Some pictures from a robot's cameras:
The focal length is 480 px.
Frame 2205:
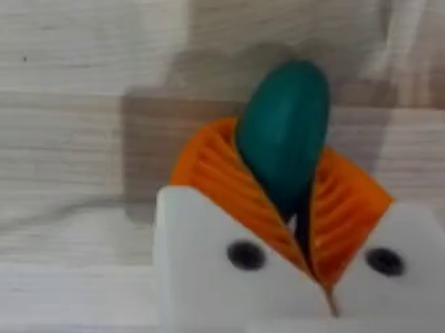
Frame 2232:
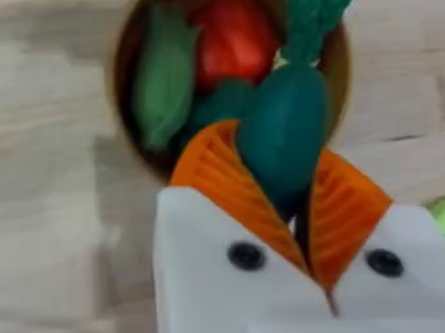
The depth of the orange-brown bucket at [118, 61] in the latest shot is 0.286 metres.
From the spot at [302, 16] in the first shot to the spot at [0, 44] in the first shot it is 0.111 metres.
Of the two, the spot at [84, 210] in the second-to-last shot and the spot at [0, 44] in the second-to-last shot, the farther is the spot at [84, 210] in the second-to-last shot.
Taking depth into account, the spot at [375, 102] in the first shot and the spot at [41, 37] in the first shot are 0.132 metres apart.
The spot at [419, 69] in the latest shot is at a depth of 0.425 metres.
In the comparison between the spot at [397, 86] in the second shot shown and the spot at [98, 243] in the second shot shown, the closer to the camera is the spot at [98, 243] in the second shot shown.
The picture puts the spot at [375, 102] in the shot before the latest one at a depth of 0.203 metres.
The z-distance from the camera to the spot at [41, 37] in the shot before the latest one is 0.168 metres.
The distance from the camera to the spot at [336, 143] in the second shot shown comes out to 0.406 metres.
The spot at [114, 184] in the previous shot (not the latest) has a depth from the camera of 0.202 metres.
